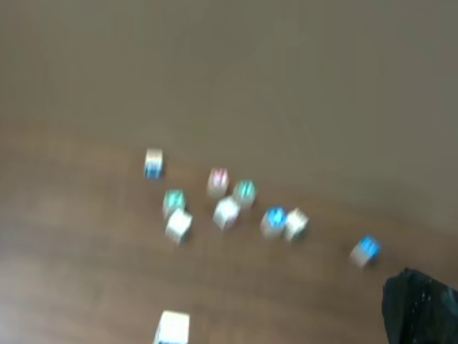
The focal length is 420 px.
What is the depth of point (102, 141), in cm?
81.0
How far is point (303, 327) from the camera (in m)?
0.627
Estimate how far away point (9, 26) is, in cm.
66.6
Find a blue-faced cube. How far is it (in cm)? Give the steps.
Location: (366, 250)
Endpoints: (354, 262), (376, 240)
Size in pixels = sqrt((376 - 354)^2 + (262 - 240)^2) = 31 px
Physical size: about 5.4 cm
Depth = focal length * physical size / size in pixels = 420 * 5.4 / 31 = 73.2 cm
